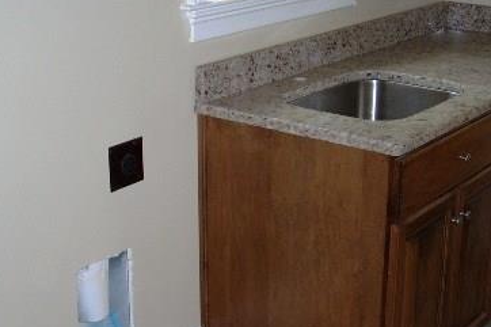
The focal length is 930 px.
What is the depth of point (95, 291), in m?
2.43
